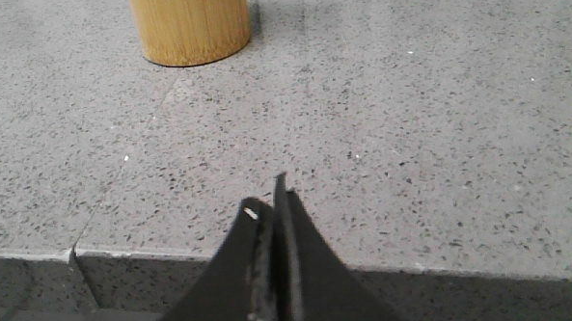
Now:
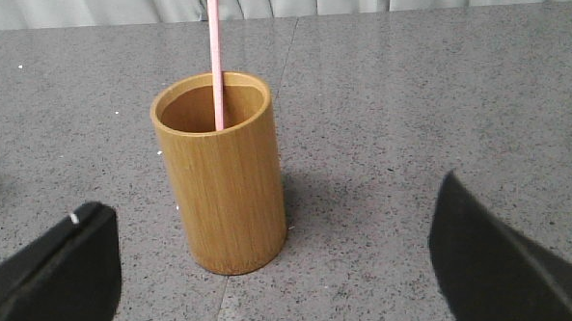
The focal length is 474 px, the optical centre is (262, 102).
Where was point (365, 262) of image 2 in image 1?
[333, 50]
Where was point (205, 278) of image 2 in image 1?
[158, 70]
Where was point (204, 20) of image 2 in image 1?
out of view
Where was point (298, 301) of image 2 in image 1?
[258, 78]
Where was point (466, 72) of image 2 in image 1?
out of view
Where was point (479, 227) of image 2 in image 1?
on the gripper
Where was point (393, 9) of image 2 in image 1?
out of view
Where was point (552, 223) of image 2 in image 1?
[538, 12]
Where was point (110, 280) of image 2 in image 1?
on the gripper
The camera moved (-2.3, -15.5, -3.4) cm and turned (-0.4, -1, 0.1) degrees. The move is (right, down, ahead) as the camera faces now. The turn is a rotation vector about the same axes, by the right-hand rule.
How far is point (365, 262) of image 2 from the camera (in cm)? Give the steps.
Match in image 1: (333, 50)
Lens distortion: small
Corrected for the turn = (333, 50) rotated by (0.4, 1, -0.1) degrees = (341, 46)
Shift in y = 46 - 262 = -216 px
Pixels from centre = 46 - 102 = -56 px
Depth = (focal length · move down - pixels from centre · move ahead) / shift = (474 · (-15.5) - (-56) · (-3.4)) / (-216) = (-7347 - 190.4) / (-216) = -7537.4 / (-216) = 34.9 cm
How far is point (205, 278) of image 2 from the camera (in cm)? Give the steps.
Match in image 1: (158, 70)
Lens distortion: small
Corrected for the turn = (158, 70) rotated by (0.4, 1, -0.1) degrees = (167, 67)
Shift in y = 67 - 278 = -211 px
Pixels from centre = 67 - 102 = -35 px
Depth = (focal length · move down - pixels from centre · move ahead) / shift = (474 · (-15.5) - (-35) · (-3.4)) / (-211) = (-7347 - 119) / (-211) = -7466 / (-211) = 35.4 cm
